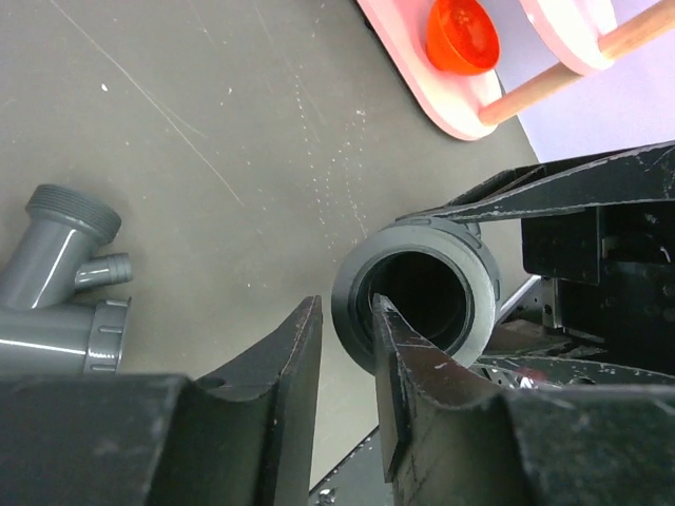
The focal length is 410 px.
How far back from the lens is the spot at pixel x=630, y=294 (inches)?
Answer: 7.2 in
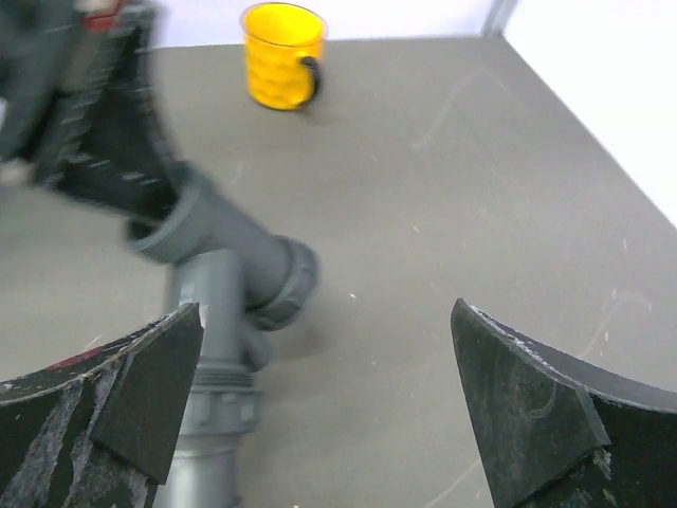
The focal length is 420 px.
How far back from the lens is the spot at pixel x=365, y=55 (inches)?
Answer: 23.5 in
